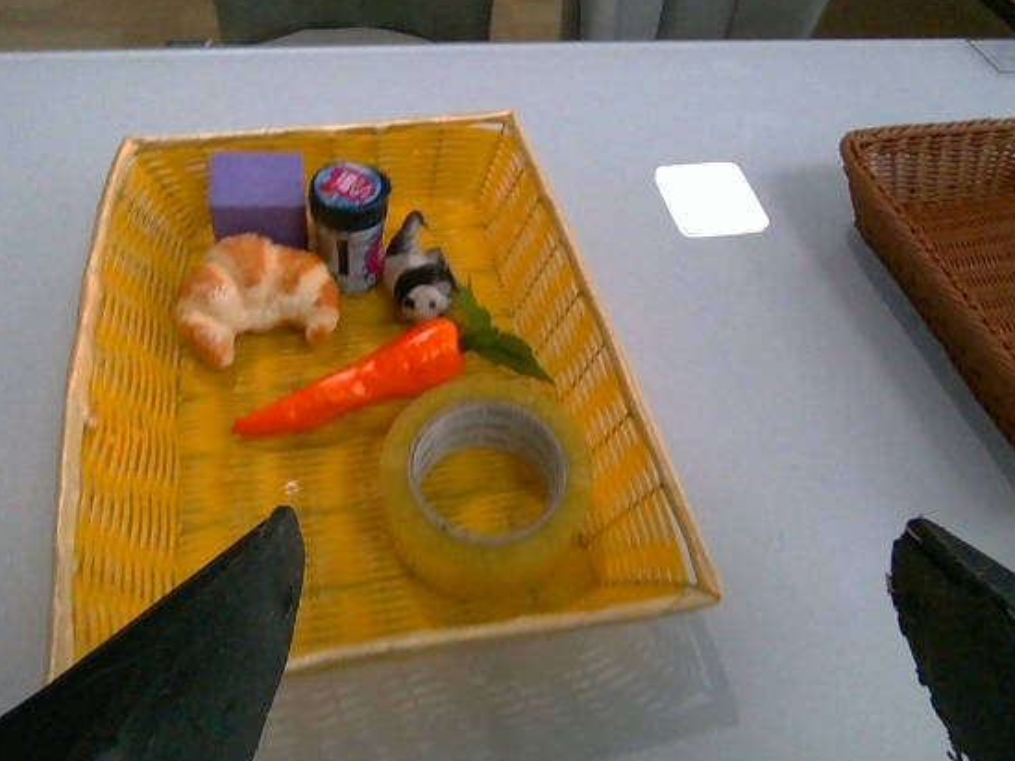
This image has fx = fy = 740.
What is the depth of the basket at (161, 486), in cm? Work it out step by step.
Physical size ≈ 29.0 cm
Opposite edges: (65, 414), (629, 374)
Apparent size = √((629 - 65)² + (414 - 374)²) = 565 px
Depth = focal length · physical size / apparent size = 740 · 29.0 / 565 = 38.0 cm
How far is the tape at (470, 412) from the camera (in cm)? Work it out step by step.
Physical size ≈ 11.9 cm
Opposite edges: (487, 377), (487, 597)
Apparent size = 597 - 377 = 220 px
Depth = focal length · physical size / apparent size = 740 · 11.9 / 220 = 40.0 cm
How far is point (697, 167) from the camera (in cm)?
66.7
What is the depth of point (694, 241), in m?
0.603
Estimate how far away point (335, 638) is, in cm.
37.0
